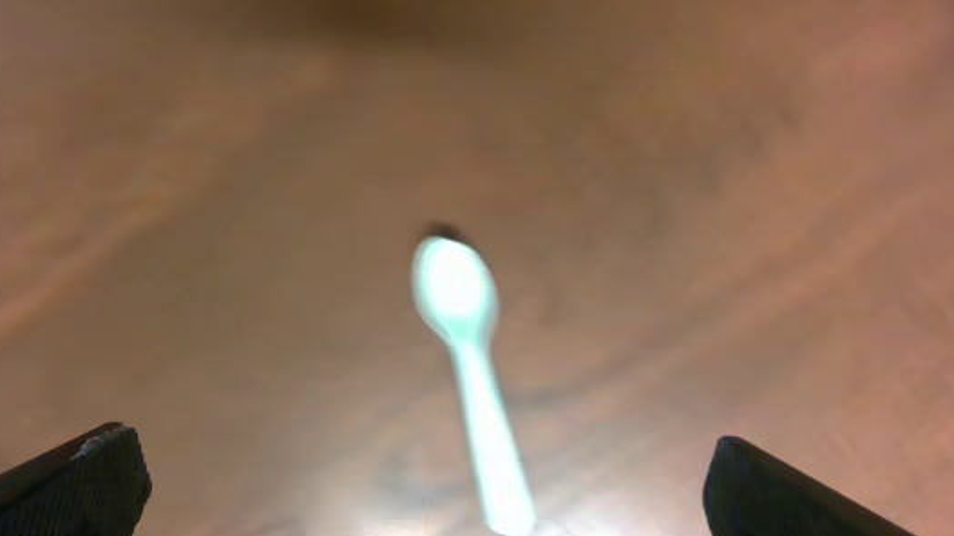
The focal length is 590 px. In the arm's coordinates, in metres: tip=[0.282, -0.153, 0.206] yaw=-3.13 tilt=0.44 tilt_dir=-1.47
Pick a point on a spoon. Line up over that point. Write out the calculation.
Spoon: pixel (455, 296)
Spot straight below the gripper: (434, 332)
Offset right in the picture ≈ 0.010 m
Offset up in the picture ≈ 0.020 m
Picture right, in the arm's axes = (cos(yaw), sin(yaw)) = (cos(-3.13), sin(-3.13)) = (-1.000, -0.012)
Picture up, in the arm's axes = (-sin(yaw), cos(yaw)) = (0.012, -1.000)
Move = offset right * picture right + offset up * picture up = 0.010 * (-1.000, -0.012) + 0.020 * (0.012, -1.000) = (-0.010, -0.020) m
Target = tip + move = (0.282, -0.153) + (-0.010, -0.020) = (0.272, -0.173) m
Length of the move = sqrt((-0.010)^2 + (-0.020)^2) = 0.022 m
Lined up before the move (within 0.02 m)? 0.022 >= 0.02, so no
